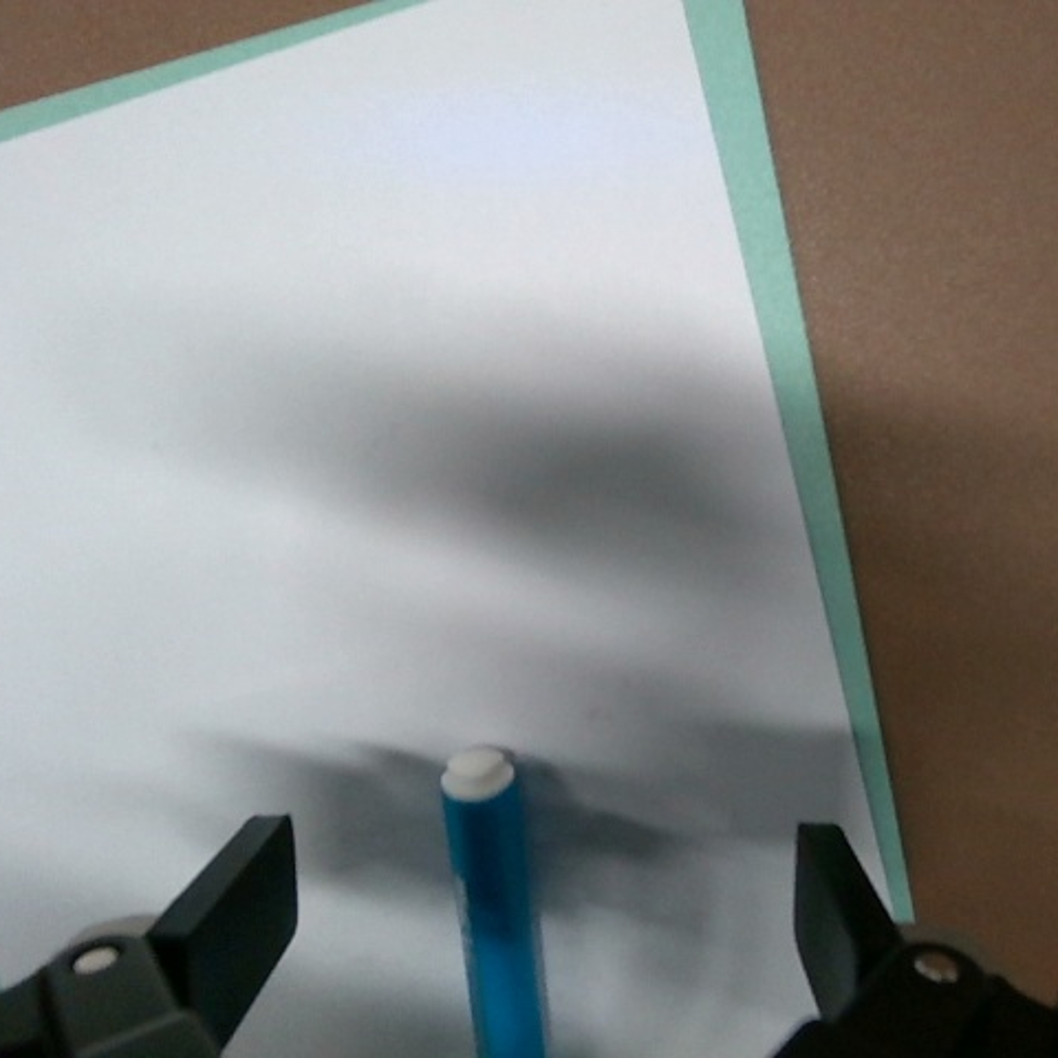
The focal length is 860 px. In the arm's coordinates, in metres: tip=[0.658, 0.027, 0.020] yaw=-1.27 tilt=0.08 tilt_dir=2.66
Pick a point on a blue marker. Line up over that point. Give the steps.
Blue marker: at (494, 915)
Going straight down, the gripper lands at: (564, 789)
Gap right in the picture ≈ -0.014 m
Gap up in the picture ≈ -0.023 m
Picture right, in the arm's axes = (cos(yaw), sin(yaw)) = (cos(-1.27), sin(-1.27)) = (0.296, -0.955)
Picture up, in the arm's axes = (-sin(yaw), cos(yaw)) = (0.955, 0.296)
Move = gap right * picture right + gap up * picture up = -0.014 * (0.296, -0.955) + (-0.023) * (0.955, 0.296) = (-0.026, 0.007) m
New position = tip + move = (0.658, 0.027) + (-0.026, 0.007) = (0.632, 0.034) m
Length of the move = sqrt((-0.026)^2 + 0.007^2) = 0.027 m
Lined up before moving (within 0.02 m)? 0.027 >= 0.02, so no
